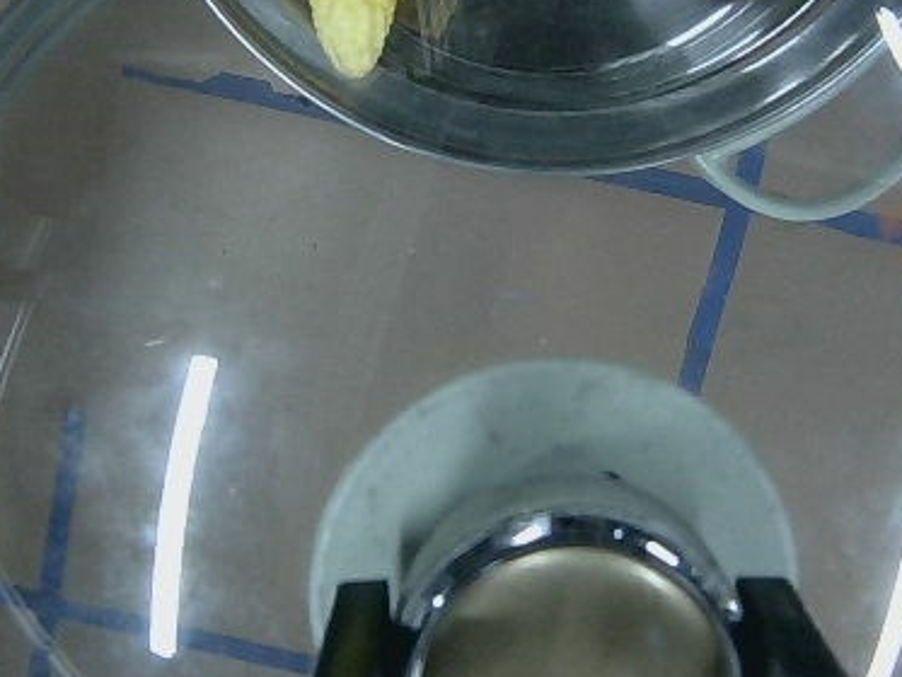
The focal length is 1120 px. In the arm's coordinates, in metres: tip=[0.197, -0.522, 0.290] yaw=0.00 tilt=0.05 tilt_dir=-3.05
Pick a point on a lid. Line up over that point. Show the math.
Lid: pixel (153, 296)
Going straight down, the gripper lands at: (561, 641)
Offset right in the image: about -0.160 m
Offset up in the image: about 0.002 m
Image right, in the arm's axes = (cos(yaw), sin(yaw)) = (cos(0.00), sin(0.00)) = (1.000, 0.000)
Image up, in the arm's axes = (-sin(yaw), cos(yaw)) = (0.000, 1.000)
Move = offset right * image right + offset up * image up = -0.160 * (1.000, 0.000) + 0.002 * (0.000, 1.000) = (-0.160, 0.002) m
New position = tip + move = (0.197, -0.522) + (-0.160, 0.002) = (0.037, -0.520) m
Length of the move = sqrt((-0.160)^2 + 0.002^2) = 0.160 m
Lined up before moving (within 0.02 m)? 0.160 >= 0.02, so no
